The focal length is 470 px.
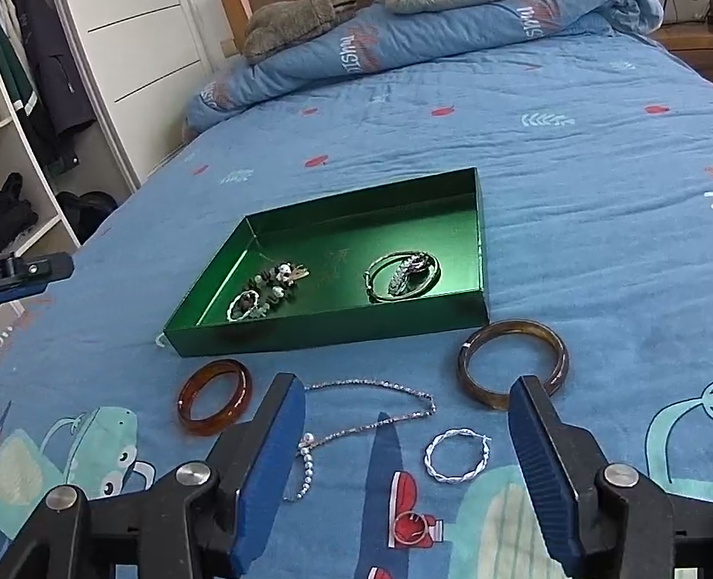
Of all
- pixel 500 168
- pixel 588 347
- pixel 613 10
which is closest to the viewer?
pixel 588 347

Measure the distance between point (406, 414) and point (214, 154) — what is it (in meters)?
0.978

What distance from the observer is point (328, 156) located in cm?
77.3

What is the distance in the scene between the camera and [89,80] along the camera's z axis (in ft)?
4.433

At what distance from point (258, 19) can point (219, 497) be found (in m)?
1.671

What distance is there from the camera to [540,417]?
0.312 feet

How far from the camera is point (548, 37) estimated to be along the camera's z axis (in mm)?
1127

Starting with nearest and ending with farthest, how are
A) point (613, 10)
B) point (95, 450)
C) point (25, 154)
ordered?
point (95, 450)
point (613, 10)
point (25, 154)

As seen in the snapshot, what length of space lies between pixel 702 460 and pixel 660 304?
5.27 inches

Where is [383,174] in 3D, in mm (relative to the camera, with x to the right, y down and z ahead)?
(37, -162, 647)

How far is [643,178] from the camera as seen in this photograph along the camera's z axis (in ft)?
1.391

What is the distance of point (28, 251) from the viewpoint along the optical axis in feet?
4.627

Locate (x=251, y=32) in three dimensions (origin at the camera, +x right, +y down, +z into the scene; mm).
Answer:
(-379, -858, 1386)

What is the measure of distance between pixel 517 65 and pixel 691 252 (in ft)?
2.706

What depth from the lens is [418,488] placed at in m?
0.257

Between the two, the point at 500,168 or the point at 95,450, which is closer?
the point at 95,450

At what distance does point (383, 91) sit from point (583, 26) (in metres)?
0.634

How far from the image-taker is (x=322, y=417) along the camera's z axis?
1.061ft

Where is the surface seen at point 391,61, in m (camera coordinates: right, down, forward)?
(0.091, -0.669, 1.253)

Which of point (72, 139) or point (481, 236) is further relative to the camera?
point (72, 139)

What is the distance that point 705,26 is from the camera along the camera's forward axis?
3.683 feet

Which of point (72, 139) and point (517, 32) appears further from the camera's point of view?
point (72, 139)

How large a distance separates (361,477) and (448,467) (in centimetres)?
5.4
